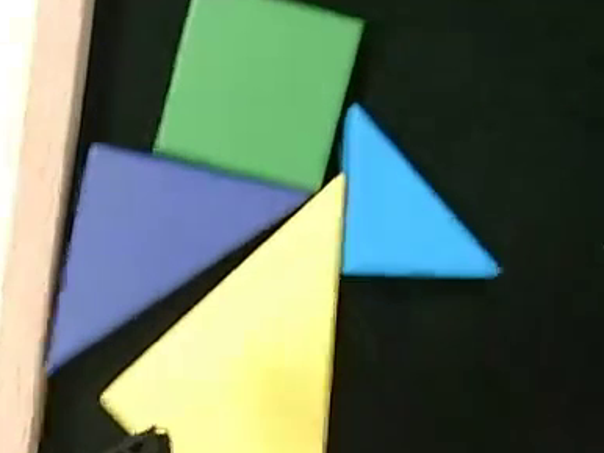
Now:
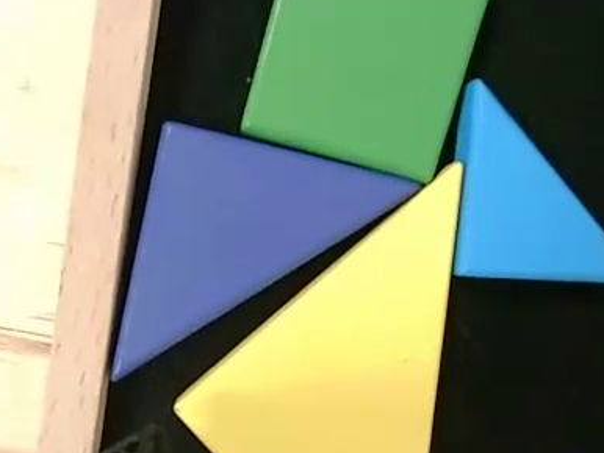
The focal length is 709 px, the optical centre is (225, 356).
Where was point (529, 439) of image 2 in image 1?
[421, 415]
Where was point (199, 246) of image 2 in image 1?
[122, 251]
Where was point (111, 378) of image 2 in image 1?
[47, 372]
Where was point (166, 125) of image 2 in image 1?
[93, 147]
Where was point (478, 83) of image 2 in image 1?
[356, 107]
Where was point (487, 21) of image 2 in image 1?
[362, 56]
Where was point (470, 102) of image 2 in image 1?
[349, 123]
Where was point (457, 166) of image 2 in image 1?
[341, 177]
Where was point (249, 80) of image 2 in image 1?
[161, 108]
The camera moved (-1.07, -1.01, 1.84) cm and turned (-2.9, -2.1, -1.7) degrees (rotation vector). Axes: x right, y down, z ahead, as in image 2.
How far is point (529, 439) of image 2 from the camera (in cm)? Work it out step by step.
Match in image 1: (421, 415)
Lens distortion: small
Without the rotation = (421, 415) rotated by (2.9, 2.1, 1.7) degrees = (447, 386)
Parallax in x = 447 - 529 = -82 px
Pixels from centre = 447 - 225 = 222 px
Depth = (focal length * move right - pixels from centre * move ahead) / parallax = (709 * (-1.07) - 222 * 1.84) / (-82) = (-758.63 - 408.48) / (-82) = -1167.11 / (-82) = 14.2 cm
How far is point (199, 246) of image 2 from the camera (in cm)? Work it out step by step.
Match in image 1: (122, 251)
Lens distortion: small
Without the rotation = (122, 251) rotated by (2.9, 2.1, 1.7) degrees = (151, 212)
Parallax in x = 151 - 199 = -48 px
Pixels from centre = 151 - 225 = -74 px
Depth = (focal length * move right - pixels from centre * move ahead) / parallax = (709 * (-1.07) - (-74) * 1.84) / (-48) = (-758.63 - (-136.16)) / (-48) = -622.47 / (-48) = 13.0 cm
